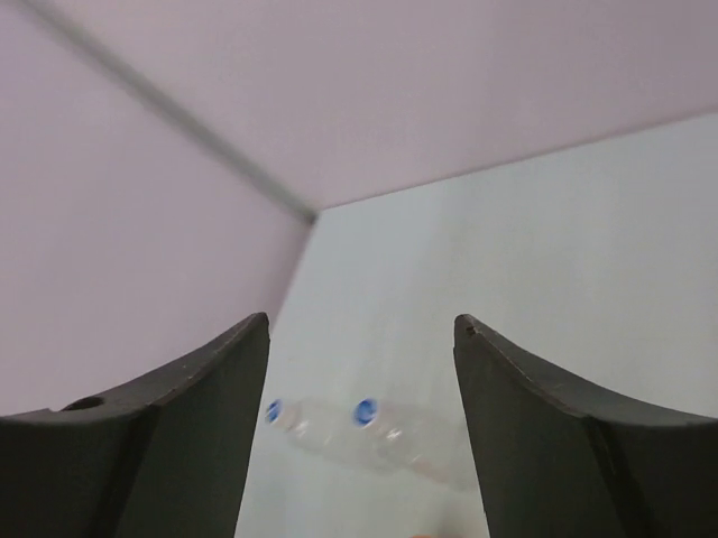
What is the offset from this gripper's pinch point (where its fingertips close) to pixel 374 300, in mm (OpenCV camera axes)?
(19, 36, 644)

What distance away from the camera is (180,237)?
883mm

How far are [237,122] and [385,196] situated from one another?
33.1 cm

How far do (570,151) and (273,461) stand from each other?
0.70 metres

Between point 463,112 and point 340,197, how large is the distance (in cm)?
39.4

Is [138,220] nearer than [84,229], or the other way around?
[84,229]

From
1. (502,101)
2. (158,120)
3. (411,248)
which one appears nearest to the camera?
(502,101)

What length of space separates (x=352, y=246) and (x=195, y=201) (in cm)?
33.9

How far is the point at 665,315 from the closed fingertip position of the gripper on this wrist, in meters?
0.46

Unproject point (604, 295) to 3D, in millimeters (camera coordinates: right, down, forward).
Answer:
(289, 29, 524)

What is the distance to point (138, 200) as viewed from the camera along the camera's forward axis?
0.83 metres

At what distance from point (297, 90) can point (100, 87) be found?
37.6 centimetres

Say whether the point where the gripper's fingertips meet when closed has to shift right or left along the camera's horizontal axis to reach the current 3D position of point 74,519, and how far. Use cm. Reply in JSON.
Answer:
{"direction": "left", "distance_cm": 3.5}

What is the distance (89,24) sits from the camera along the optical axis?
0.74 meters

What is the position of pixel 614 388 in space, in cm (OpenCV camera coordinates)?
(26.9, 12.6, 46.8)

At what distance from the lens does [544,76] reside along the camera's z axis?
0.58 metres

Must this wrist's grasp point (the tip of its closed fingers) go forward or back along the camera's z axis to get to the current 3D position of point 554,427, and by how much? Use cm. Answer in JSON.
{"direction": "back", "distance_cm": 8.0}

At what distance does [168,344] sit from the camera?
0.86 m

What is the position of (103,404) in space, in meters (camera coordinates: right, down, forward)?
(-0.044, 0.023, 0.074)

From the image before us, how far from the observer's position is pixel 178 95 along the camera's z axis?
0.84 meters

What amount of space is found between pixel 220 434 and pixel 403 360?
599 mm

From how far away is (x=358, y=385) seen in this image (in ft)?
2.36

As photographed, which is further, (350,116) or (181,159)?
(181,159)

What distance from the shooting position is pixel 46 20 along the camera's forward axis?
0.74 meters

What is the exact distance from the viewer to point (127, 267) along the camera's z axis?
0.81 meters

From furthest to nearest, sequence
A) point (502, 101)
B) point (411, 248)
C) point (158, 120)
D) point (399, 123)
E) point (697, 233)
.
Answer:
point (158, 120) > point (411, 248) > point (399, 123) > point (502, 101) > point (697, 233)

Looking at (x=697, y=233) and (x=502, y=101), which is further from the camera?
(x=502, y=101)
